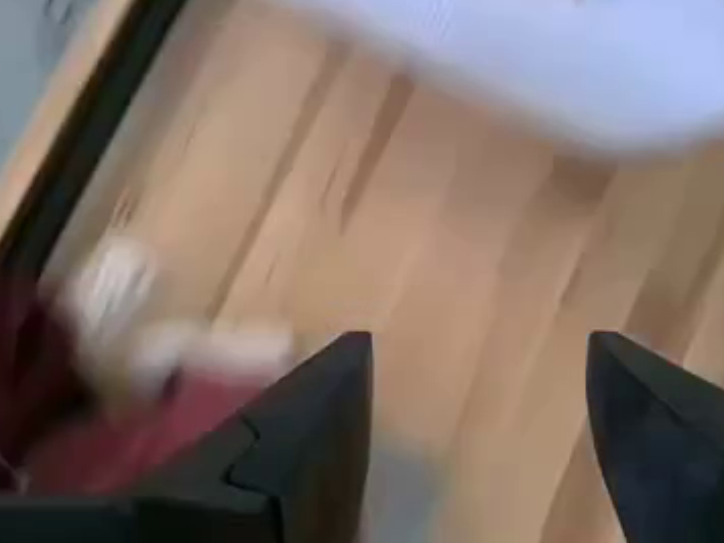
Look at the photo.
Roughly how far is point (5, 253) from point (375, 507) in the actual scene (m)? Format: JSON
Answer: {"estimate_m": 0.236}
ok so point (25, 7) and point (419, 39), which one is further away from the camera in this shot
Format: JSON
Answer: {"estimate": "point (25, 7)"}
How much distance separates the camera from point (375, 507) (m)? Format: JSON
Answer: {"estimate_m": 0.359}
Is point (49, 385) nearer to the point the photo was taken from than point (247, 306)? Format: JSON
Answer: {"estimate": true}
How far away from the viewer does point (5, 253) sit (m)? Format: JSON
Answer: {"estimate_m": 0.360}
